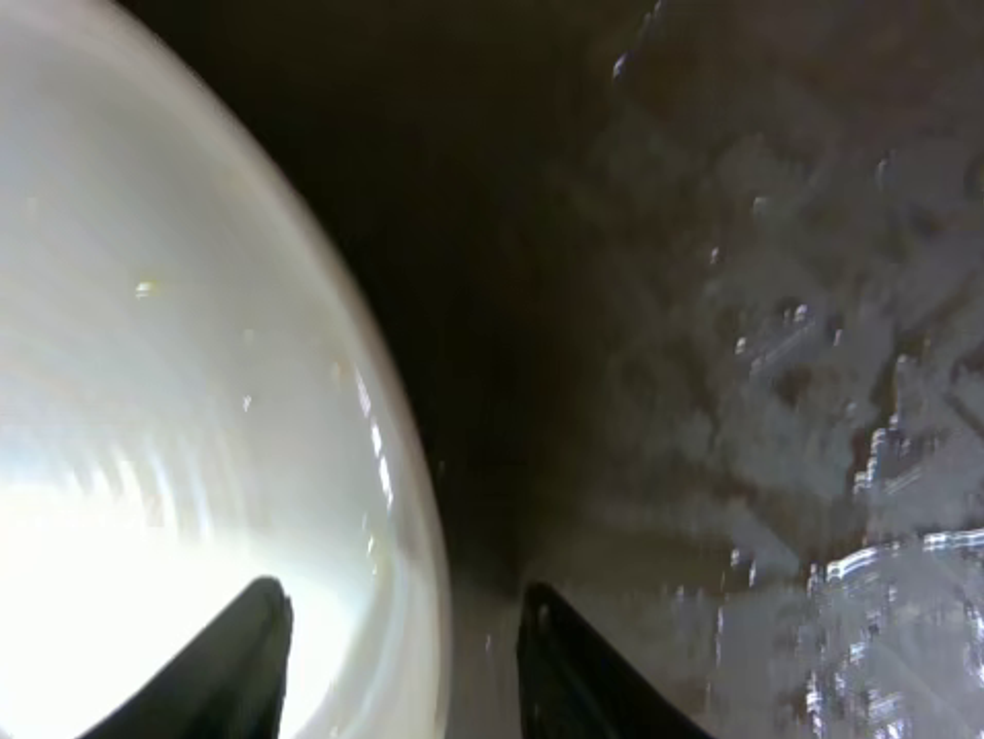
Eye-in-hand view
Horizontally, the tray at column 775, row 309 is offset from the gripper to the right.
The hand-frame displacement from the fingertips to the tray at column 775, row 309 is 4.7 cm right, 4.4 cm up and 0.6 cm forward.
